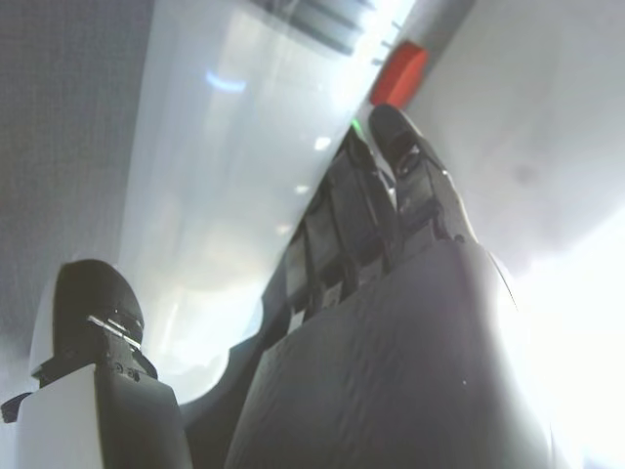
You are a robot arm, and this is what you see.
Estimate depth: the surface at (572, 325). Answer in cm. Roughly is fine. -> 39 cm.
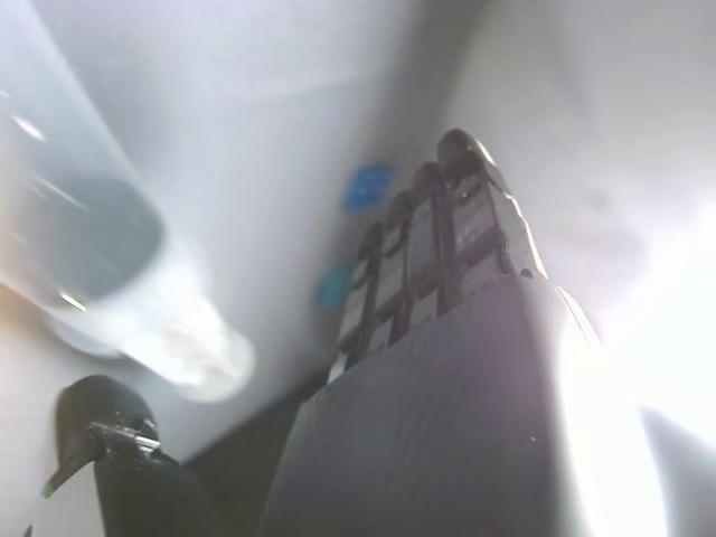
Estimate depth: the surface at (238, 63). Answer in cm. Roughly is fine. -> 20 cm.
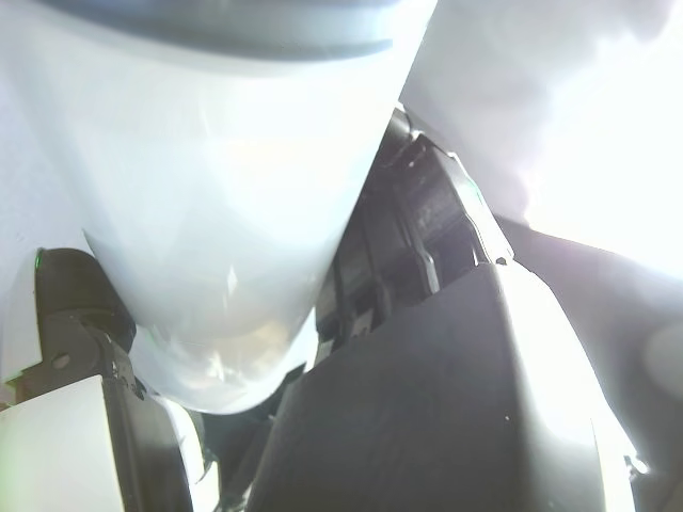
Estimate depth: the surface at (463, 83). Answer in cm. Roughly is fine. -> 34 cm.
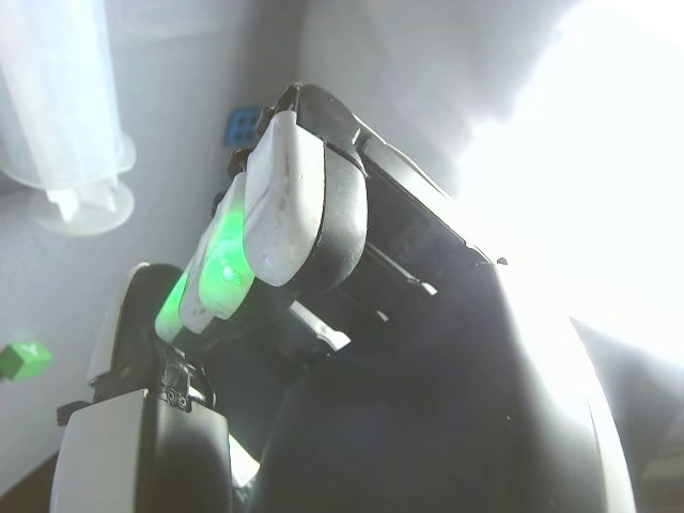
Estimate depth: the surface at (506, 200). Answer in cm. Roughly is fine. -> 43 cm.
